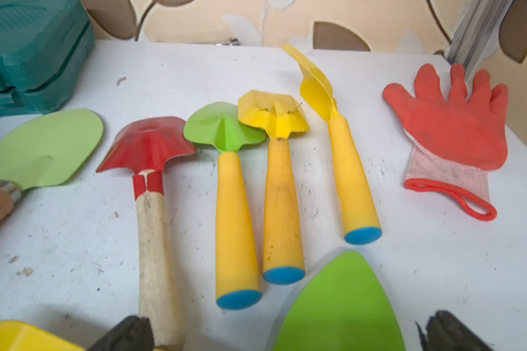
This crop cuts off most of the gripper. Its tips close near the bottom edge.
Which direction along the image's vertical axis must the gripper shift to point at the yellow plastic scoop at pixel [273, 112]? up
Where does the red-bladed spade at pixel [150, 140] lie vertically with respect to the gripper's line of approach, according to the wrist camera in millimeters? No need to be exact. up: 8
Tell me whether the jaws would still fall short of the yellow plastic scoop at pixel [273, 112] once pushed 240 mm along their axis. no
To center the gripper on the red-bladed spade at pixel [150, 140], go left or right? left
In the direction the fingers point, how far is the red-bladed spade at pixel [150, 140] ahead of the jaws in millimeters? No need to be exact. 147
